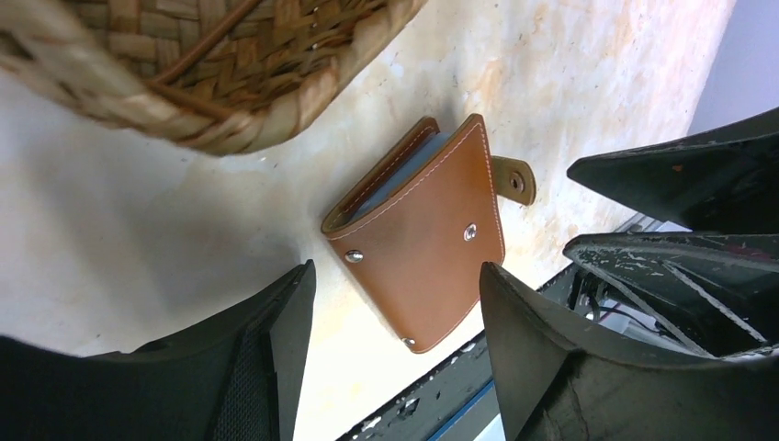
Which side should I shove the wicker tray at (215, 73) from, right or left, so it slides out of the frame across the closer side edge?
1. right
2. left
1

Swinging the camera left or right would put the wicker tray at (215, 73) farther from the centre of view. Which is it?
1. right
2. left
1

